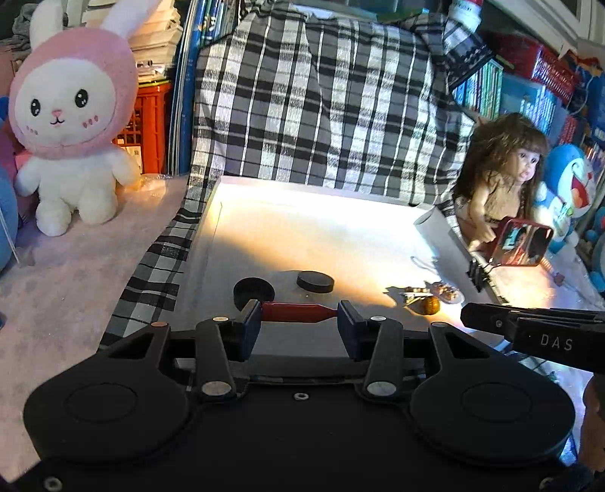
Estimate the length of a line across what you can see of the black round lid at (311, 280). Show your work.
Physical size ~ 3.3 cm
Edges: (296, 278), (333, 285)
Size in pixels = sqrt((333 - 296)**2 + (285 - 278)**2) = 38 px
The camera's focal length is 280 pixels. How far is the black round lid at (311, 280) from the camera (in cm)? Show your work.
Depth = focal length * physical size / size in pixels = 280 * 3.3 / 38 = 24.3 cm
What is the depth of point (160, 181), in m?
0.356
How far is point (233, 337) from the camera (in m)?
0.093
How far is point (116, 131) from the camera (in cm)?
25.1
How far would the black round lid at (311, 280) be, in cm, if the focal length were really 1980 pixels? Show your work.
Depth = focal length * physical size / size in pixels = 1980 * 3.3 / 38 = 171.9 cm
